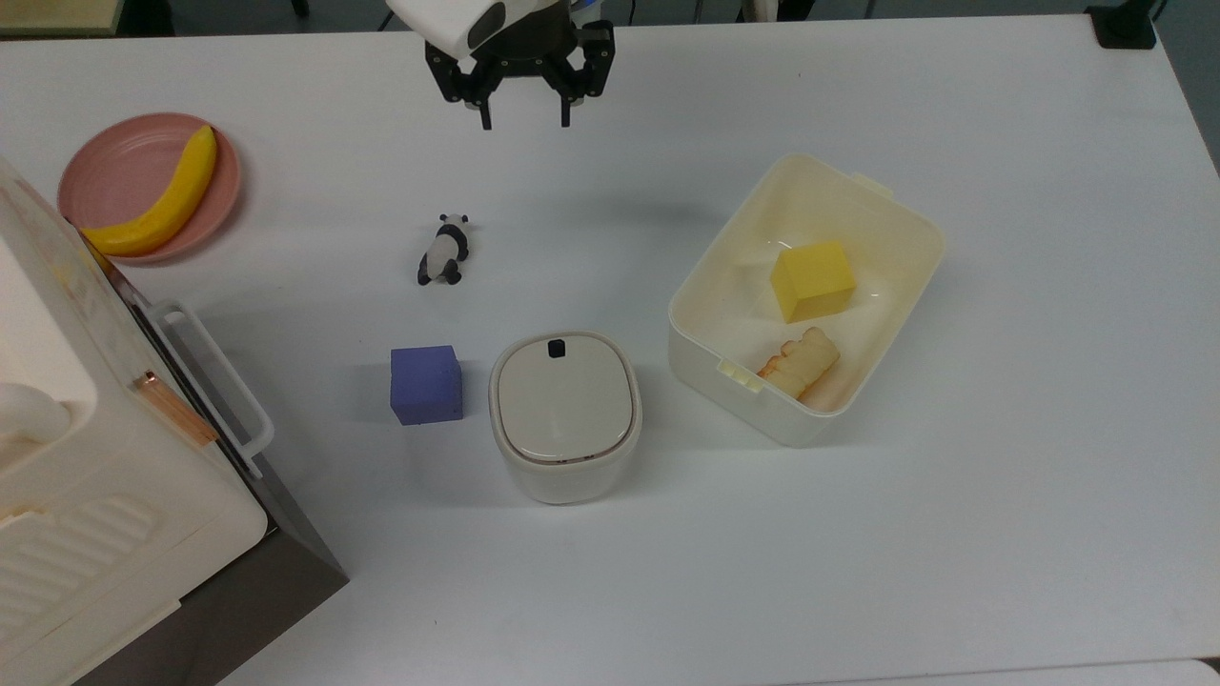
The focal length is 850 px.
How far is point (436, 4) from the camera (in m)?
0.504
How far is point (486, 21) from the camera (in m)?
0.517
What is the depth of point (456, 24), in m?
0.503
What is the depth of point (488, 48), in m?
0.586
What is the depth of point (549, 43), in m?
0.587
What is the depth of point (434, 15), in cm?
50.4
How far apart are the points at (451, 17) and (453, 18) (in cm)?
0.1
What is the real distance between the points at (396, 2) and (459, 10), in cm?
4.2
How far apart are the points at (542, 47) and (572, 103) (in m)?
0.109
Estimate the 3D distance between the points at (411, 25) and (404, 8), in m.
0.011
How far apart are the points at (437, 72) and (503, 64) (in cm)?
5.4
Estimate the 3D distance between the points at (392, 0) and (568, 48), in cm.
14.9
